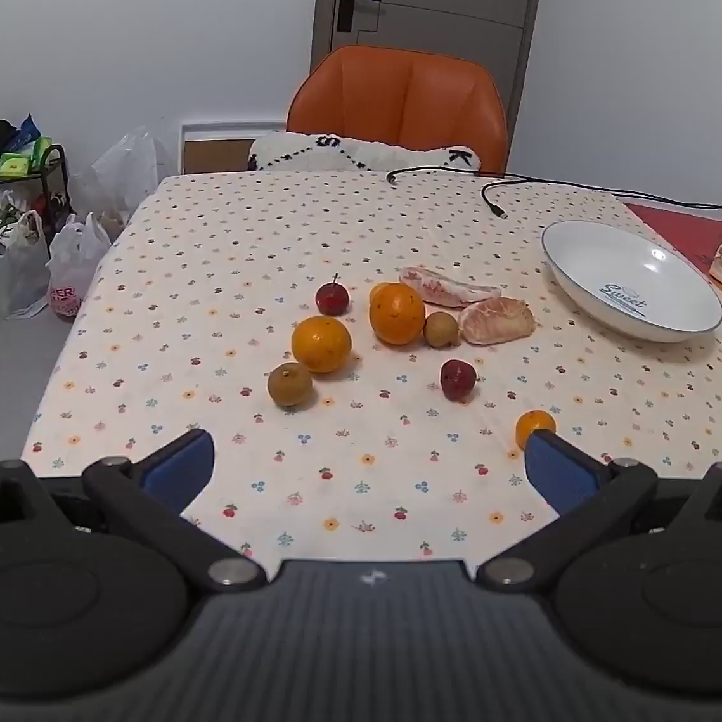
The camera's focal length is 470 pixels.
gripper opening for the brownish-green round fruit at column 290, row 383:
0.027 m
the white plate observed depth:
0.450 m
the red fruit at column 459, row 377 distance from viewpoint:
0.297 m
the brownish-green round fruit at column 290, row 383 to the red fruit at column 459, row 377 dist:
0.106 m
